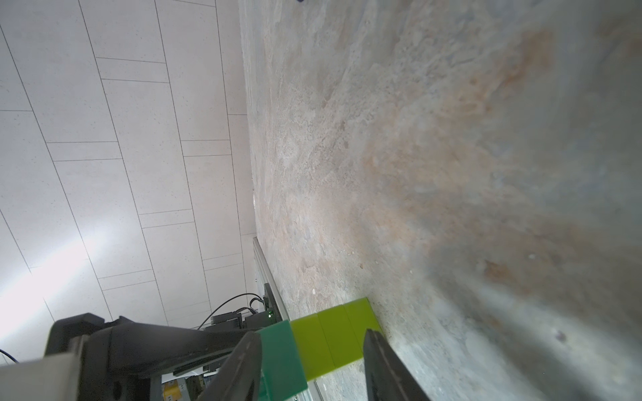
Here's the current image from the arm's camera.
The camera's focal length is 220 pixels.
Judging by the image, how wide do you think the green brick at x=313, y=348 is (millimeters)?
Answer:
18 millimeters.
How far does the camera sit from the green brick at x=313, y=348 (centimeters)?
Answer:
13.9 centimeters.
